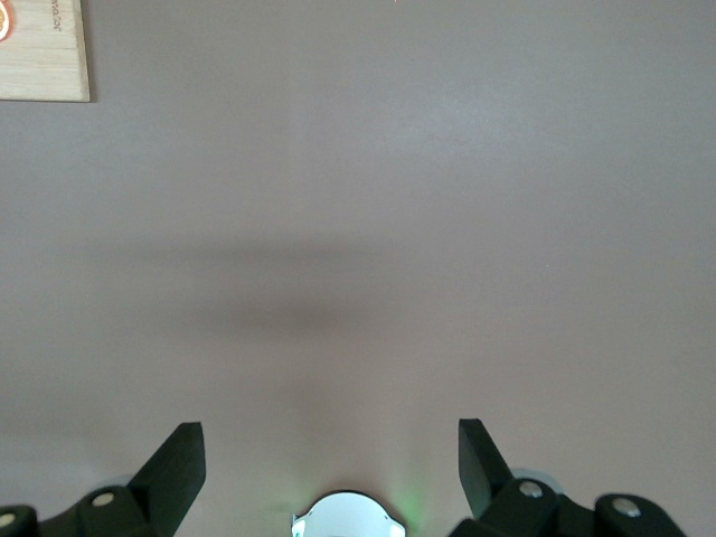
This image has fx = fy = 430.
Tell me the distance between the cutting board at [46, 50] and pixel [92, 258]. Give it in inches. Roughly 11.2 inches.
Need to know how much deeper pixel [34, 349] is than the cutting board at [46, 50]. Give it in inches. Roughly 4.5 inches.
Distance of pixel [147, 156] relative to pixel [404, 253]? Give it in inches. Roughly 15.3 inches.
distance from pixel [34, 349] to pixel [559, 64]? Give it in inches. Roughly 34.7 inches.
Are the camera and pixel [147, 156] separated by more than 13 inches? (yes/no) Yes.
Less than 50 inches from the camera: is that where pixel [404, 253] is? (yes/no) Yes.
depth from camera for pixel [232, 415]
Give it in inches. Roughly 27.3 inches.
